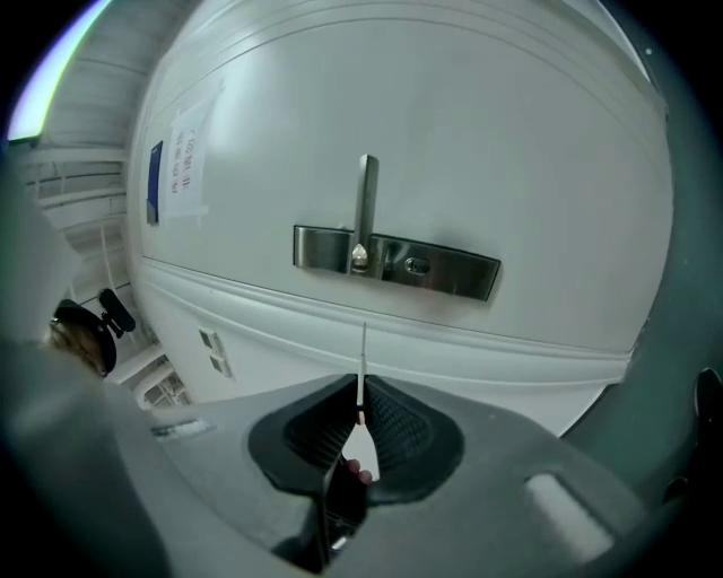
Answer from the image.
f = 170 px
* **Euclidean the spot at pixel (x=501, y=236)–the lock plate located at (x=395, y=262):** 158 mm
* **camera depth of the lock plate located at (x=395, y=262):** 231 mm
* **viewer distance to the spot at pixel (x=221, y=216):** 271 mm
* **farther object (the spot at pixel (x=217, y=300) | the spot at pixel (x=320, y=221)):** The spot at pixel (x=217, y=300)
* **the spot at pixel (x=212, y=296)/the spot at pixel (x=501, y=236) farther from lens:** The spot at pixel (x=212, y=296)
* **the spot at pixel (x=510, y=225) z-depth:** 189 mm
